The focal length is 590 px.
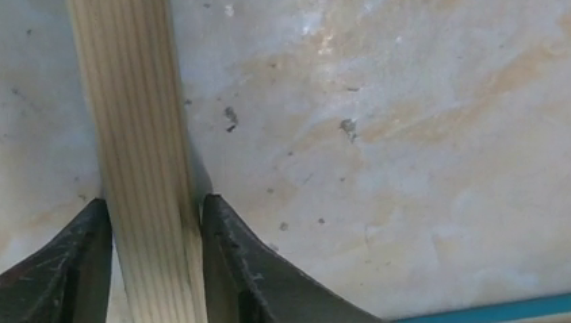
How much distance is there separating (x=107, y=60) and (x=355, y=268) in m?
0.093

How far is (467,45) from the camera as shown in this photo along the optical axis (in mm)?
146

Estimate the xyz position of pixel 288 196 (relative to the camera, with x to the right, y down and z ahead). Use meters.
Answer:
(0.000, 0.009, 0.156)

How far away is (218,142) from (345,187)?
37mm

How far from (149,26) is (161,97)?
0.056 feet

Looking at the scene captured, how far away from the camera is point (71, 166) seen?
0.137m

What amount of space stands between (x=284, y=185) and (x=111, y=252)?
47 mm

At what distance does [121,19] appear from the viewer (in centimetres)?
12.0

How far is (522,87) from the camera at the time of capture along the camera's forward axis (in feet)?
0.511

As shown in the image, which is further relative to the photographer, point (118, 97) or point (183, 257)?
point (183, 257)

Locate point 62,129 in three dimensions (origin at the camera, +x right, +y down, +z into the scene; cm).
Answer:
(-5.3, -0.8, 13.2)

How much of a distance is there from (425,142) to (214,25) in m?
0.063

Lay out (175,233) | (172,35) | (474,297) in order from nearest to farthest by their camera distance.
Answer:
1. (172,35)
2. (175,233)
3. (474,297)

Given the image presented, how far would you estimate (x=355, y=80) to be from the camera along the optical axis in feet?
0.472

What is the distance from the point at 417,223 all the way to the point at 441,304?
33 mm

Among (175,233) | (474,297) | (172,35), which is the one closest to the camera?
(172,35)

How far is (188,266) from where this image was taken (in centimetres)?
15.7

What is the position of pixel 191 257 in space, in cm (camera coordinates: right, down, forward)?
(-2.5, 2.5, 15.5)

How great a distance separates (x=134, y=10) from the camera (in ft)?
0.392

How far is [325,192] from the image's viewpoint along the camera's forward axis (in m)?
0.158

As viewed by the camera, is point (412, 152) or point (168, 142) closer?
point (168, 142)

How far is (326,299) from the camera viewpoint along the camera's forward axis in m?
0.089

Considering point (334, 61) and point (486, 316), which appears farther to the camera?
point (486, 316)
